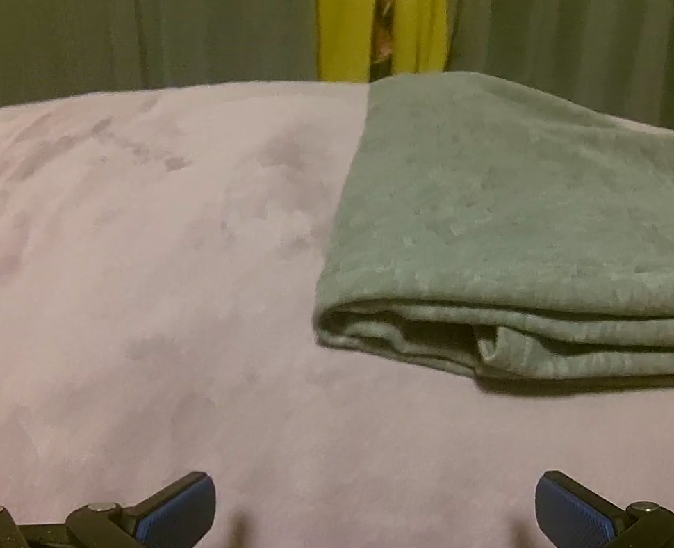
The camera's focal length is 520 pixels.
For this image, is the camera closer to the spot at pixel (392, 341) or not, when compared with the spot at pixel (239, 67)? Yes or no?
yes
Estimate the distance from the camera to the spot at pixel (251, 177). Round it.
35 cm
Which would the camera see as farther away: the spot at pixel (127, 130) or the spot at pixel (366, 359)?
the spot at pixel (127, 130)
